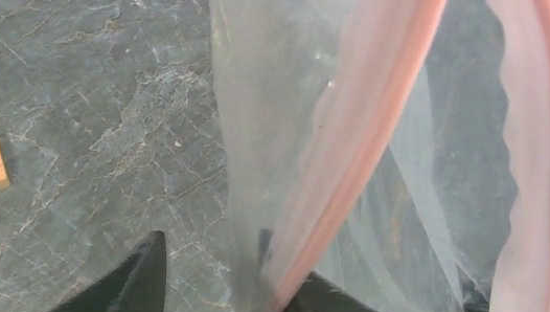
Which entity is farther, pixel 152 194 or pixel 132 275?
pixel 152 194

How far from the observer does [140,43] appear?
322 mm

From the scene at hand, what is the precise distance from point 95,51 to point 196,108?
8.0 centimetres

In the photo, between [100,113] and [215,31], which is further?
[215,31]

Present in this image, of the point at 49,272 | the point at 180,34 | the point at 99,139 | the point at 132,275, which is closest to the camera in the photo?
the point at 132,275

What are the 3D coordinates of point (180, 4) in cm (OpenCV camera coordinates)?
(-7.3, -11.4, 34.4)

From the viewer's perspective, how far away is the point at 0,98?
0.881 feet

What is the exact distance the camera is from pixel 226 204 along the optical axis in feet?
1.070

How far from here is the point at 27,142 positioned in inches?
10.66

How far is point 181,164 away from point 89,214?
0.237 ft

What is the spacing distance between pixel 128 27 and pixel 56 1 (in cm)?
5.0

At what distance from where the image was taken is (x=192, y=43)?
1.117 ft

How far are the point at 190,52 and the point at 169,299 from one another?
180 millimetres

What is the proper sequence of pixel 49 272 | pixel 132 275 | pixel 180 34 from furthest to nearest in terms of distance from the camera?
1. pixel 180 34
2. pixel 49 272
3. pixel 132 275

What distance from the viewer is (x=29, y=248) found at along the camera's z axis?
0.846 feet

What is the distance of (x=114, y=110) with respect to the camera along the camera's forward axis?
30.2cm

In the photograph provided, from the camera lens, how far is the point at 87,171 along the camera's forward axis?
28.4cm

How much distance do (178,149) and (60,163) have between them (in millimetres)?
81

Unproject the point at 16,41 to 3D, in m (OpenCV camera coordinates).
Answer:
(-0.169, -0.076, 0.281)

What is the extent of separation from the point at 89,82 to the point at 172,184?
0.294ft

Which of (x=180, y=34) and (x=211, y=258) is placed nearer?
(x=211, y=258)

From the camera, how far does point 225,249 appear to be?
31.8cm

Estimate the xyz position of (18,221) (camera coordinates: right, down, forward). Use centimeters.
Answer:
(-15.8, 4.0, 25.8)
